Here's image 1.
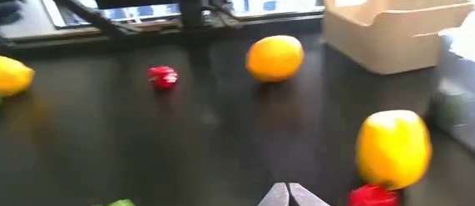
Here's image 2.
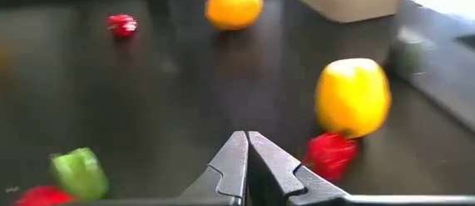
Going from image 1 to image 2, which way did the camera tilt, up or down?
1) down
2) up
1)

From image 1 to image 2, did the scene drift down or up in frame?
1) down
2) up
2)

